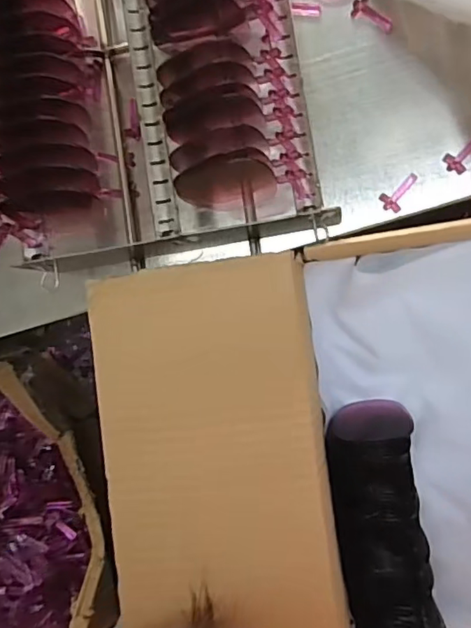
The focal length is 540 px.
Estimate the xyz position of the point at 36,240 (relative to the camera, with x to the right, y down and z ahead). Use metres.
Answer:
(-0.123, -0.047, 0.348)

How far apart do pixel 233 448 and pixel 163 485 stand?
50mm

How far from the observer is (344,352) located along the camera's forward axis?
0.387 meters

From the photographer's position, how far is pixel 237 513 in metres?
0.345

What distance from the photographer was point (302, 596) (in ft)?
1.081

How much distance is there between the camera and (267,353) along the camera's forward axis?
13.26 inches

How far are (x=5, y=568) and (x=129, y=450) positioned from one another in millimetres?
284

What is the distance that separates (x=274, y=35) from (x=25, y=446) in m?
0.413

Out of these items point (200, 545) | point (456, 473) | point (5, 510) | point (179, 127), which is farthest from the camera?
point (5, 510)

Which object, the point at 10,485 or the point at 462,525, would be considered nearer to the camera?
the point at 462,525

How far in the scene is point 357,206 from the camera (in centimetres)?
36.8

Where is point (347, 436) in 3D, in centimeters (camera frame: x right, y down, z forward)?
(7.9, 8.4, 37.0)

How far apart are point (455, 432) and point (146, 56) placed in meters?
0.332

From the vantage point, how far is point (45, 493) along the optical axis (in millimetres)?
525

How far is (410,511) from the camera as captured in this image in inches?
14.41

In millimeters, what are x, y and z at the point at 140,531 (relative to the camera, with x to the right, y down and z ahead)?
(-58, 135, 351)

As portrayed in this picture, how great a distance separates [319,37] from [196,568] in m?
0.368

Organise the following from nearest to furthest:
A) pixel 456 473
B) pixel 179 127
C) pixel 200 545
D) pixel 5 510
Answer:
pixel 179 127, pixel 200 545, pixel 456 473, pixel 5 510

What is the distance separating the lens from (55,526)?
0.521 metres

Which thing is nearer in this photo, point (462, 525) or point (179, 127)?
point (179, 127)

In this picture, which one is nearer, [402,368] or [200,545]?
[200,545]

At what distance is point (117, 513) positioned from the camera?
35.3 centimetres

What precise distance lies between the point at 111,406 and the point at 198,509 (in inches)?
3.34
